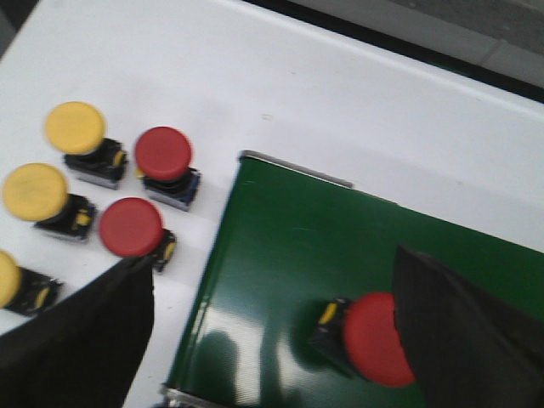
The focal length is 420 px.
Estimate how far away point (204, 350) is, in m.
0.239
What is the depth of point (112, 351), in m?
0.089
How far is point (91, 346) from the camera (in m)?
0.080
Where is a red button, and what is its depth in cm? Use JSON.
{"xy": [163, 153], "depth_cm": 27.1}
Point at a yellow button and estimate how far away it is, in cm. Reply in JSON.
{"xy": [74, 125], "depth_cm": 26.9}
